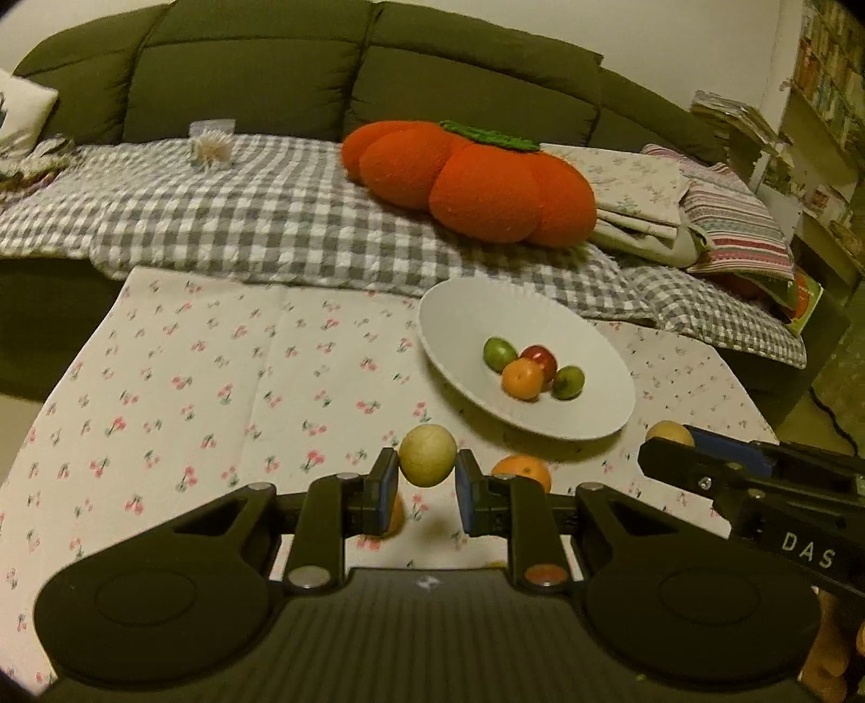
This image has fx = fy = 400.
- When sorting by increasing size, is it an error if the orange pumpkin cushion near <485, 191> comes later than the orange fruit near <524, 374>?
- no
- If a lid made to fit the orange fruit near <524, 374> were put over the orange pumpkin cushion near <485, 191>, would it be too small?
- yes
- If the cherry-print cloth near <203, 389> were knocked straight sideways toward the farther of the photo's left and right edges, which edge would it head for, left or right?
- right
- Would cropping away the right half of the photo leave the part of the cherry-print cloth near <203, 389> in it?
- yes
